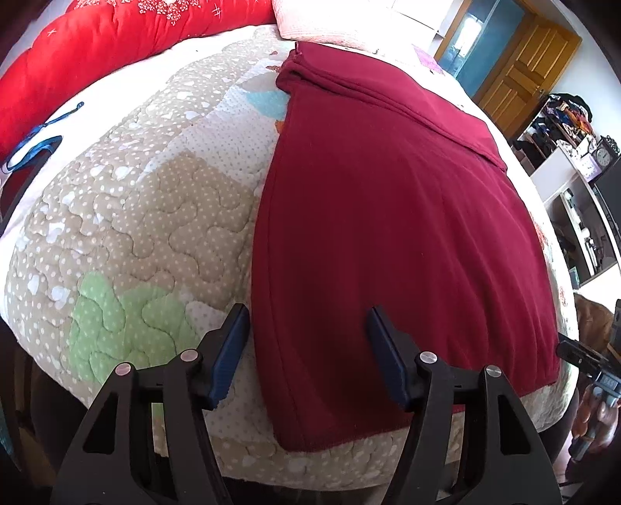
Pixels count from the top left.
please estimate depth for the spot at pixel (174, 337) about 10.0cm
Work out whether the spot at pixel (253, 366) or the spot at pixel (379, 169) is the more distant one. the spot at pixel (379, 169)
Depth to the spot at pixel (139, 104), please. about 17.7cm
